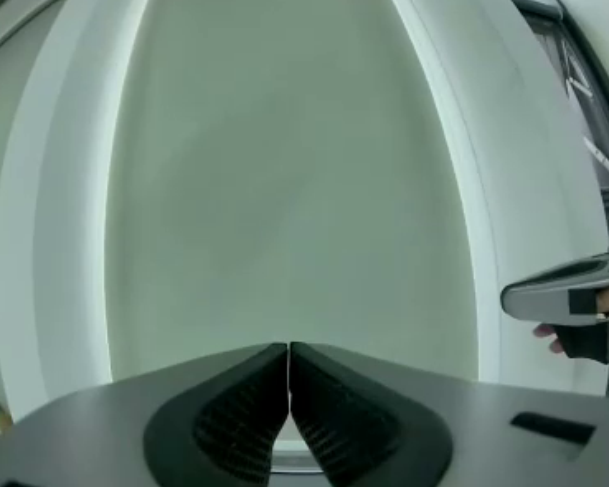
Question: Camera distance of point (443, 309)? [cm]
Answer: 42.8 cm

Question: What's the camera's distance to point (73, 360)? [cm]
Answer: 39.2 cm

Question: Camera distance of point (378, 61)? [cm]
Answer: 51.8 cm

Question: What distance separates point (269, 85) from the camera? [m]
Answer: 0.544 m

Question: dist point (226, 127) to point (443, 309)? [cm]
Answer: 60.0 cm

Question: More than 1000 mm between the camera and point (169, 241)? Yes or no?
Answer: no

